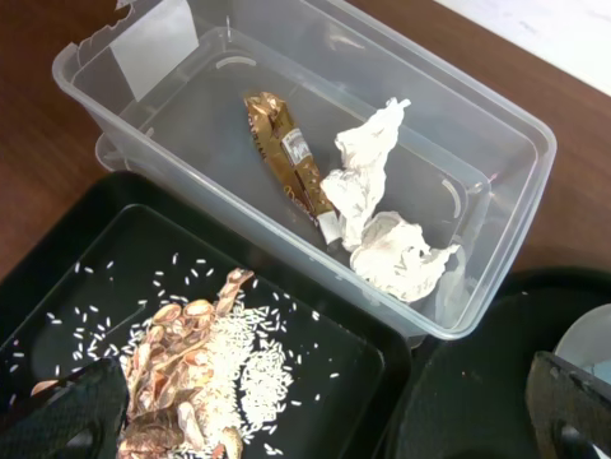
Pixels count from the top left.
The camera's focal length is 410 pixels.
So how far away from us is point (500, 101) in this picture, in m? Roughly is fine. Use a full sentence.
The distance from the camera to point (500, 101) is 0.31 m.
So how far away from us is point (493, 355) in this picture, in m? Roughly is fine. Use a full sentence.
The distance from the camera to point (493, 355) is 0.33 m.
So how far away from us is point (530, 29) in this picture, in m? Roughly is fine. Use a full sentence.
The distance from the camera to point (530, 29) is 0.46 m.
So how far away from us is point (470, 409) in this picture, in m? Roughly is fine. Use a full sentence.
The distance from the camera to point (470, 409) is 0.32 m.
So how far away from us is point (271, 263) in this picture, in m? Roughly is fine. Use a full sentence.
The distance from the camera to point (271, 263) is 0.32 m.
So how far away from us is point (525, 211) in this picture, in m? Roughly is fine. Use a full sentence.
The distance from the camera to point (525, 211) is 0.27 m.
